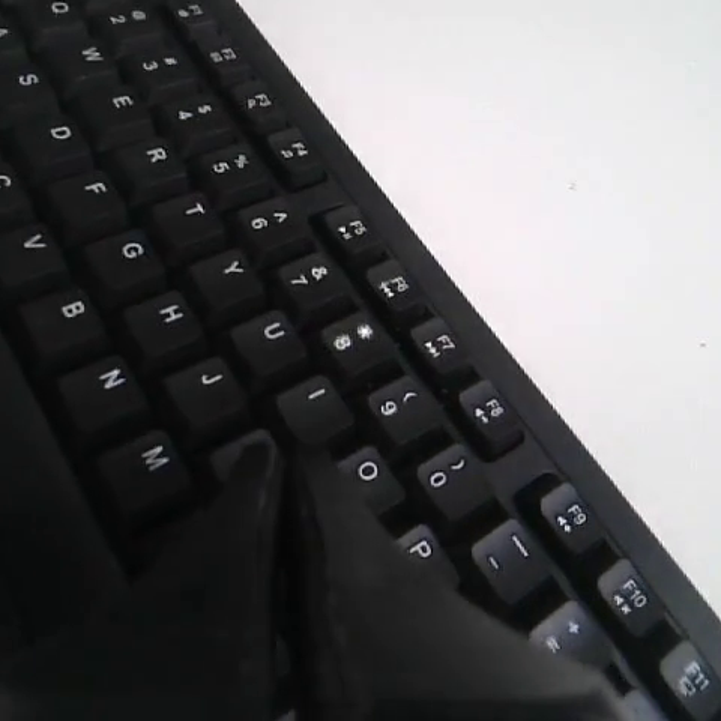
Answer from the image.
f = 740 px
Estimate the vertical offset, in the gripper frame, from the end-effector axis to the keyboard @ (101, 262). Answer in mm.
up by 30 millimeters
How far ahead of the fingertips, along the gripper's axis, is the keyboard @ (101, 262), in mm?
around 61 millimeters
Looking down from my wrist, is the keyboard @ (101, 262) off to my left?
yep
